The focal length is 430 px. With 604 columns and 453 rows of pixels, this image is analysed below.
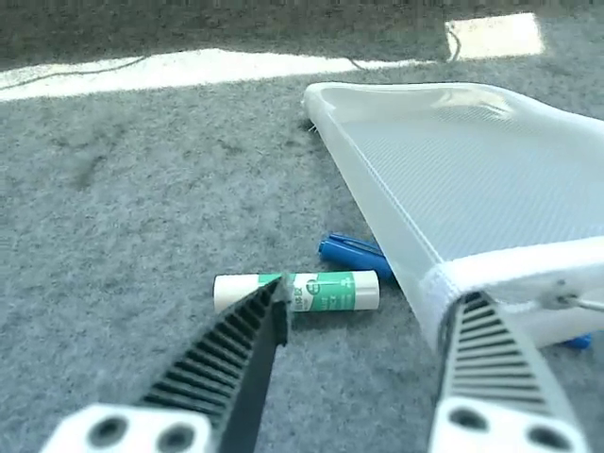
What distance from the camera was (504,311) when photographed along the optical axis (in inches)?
4.13

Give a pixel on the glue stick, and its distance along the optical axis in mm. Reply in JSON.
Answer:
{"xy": [296, 291], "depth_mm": 222}

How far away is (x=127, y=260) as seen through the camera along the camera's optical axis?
248 mm

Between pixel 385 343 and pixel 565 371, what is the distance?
89 millimetres

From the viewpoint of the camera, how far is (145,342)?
22.0cm

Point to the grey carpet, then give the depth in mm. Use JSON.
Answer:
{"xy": [142, 190], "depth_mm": 278}

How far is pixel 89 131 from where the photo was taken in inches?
12.12

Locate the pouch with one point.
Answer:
(472,159)

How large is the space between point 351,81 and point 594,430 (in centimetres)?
27.6

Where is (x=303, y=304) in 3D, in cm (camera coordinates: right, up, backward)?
(0.0, -4.1, -22.0)

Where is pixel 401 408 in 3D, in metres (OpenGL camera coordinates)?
(0.047, -0.086, -0.202)

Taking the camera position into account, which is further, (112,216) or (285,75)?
(285,75)

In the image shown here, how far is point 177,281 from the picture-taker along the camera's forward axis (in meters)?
0.240

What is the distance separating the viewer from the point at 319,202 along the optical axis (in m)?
0.270

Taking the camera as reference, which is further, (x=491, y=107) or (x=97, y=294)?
(x=491, y=107)

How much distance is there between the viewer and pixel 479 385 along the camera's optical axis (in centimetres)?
8.3

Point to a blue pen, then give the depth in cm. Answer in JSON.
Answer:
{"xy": [350, 251], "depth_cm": 24.0}

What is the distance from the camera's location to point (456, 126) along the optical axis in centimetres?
29.1

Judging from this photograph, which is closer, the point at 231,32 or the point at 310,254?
the point at 310,254

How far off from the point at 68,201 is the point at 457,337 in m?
0.256
